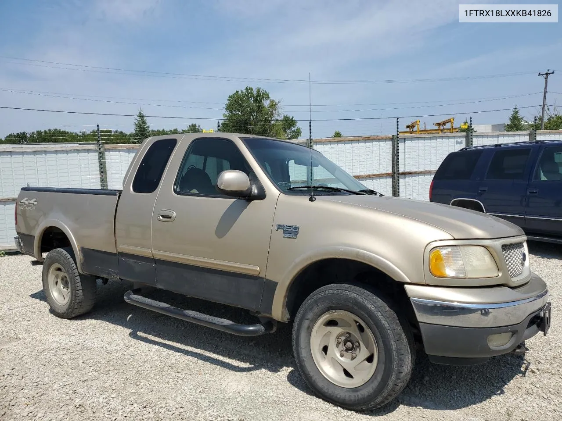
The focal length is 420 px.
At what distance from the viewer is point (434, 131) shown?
26.0 meters

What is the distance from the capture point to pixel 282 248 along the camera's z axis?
3160 millimetres

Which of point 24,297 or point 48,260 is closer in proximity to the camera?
point 48,260

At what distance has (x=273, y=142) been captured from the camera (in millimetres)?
4125

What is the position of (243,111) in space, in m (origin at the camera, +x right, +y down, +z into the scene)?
(-4.12, -10.92, 45.91)

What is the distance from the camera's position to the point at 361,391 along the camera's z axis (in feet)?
9.34

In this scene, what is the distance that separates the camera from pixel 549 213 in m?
7.04

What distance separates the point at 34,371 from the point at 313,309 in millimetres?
2561

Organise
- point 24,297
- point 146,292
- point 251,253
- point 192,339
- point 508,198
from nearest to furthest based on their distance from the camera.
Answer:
point 251,253 → point 192,339 → point 146,292 → point 24,297 → point 508,198

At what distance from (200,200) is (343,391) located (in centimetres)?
194

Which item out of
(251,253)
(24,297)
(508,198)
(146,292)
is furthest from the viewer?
(508,198)

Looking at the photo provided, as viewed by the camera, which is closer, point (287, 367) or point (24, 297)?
point (287, 367)

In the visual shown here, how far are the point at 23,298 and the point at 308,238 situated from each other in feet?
16.3

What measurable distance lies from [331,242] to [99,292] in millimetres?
4534

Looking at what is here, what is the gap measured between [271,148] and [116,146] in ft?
22.9

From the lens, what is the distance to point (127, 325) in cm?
478

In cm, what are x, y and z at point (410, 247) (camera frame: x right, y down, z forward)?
(83, 24, 269)

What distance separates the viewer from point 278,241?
10.5ft

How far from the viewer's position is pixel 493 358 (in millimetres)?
3705

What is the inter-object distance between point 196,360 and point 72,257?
6.98 ft

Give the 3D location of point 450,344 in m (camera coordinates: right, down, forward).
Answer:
(1.05, 0.83, 2.60)

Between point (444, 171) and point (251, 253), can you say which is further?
point (444, 171)

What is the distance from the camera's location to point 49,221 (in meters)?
4.97
